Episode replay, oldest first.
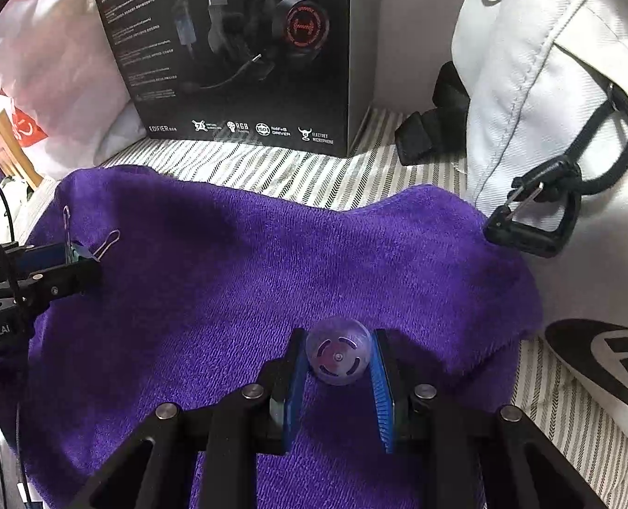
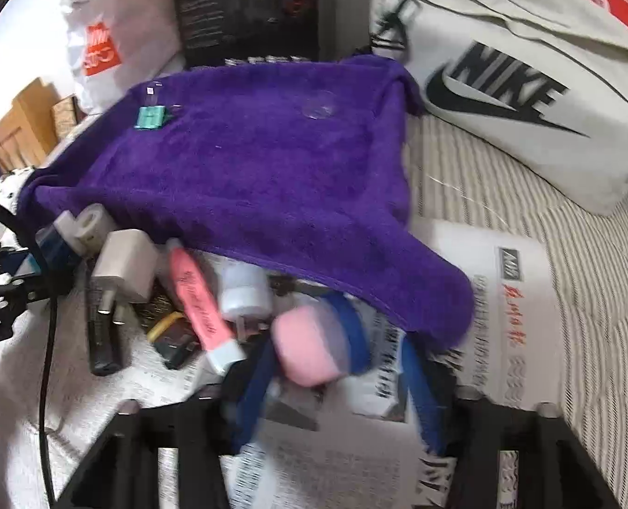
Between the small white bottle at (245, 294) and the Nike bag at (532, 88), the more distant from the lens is the Nike bag.
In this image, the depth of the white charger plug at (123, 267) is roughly 113 millimetres.
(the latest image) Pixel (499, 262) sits 132 millimetres from the camera.
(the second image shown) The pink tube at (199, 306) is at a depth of 126 millimetres.
